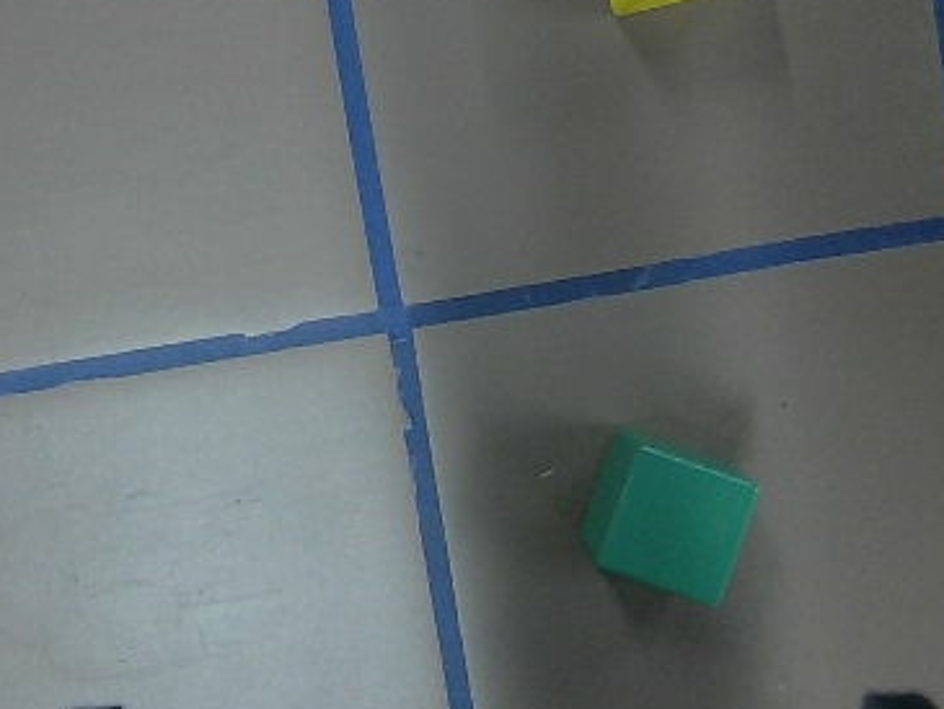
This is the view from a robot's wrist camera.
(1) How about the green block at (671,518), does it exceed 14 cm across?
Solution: No
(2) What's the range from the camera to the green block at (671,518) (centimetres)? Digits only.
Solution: 44.7
